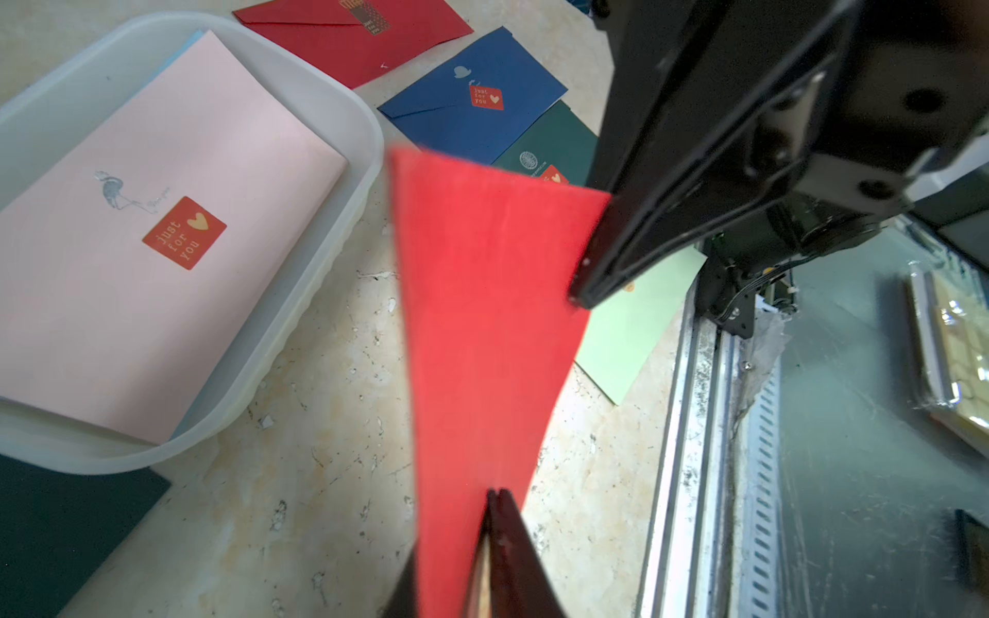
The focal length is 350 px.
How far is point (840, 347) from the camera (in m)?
0.432
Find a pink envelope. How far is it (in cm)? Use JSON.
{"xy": [149, 239], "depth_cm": 21.0}
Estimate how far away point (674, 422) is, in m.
0.321
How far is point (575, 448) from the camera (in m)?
0.282
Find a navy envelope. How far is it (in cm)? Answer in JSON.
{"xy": [430, 110], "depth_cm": 35.0}
